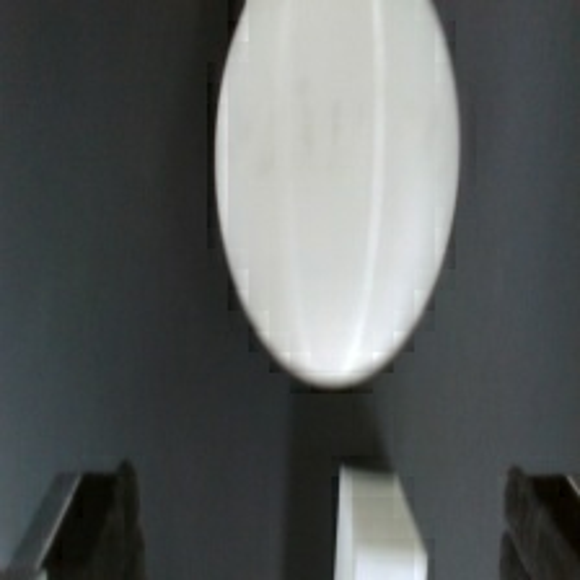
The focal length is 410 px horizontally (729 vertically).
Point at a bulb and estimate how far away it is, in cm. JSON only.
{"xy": [337, 182], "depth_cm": 8.4}
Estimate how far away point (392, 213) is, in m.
0.086
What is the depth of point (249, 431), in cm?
14.4
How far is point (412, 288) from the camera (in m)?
0.092
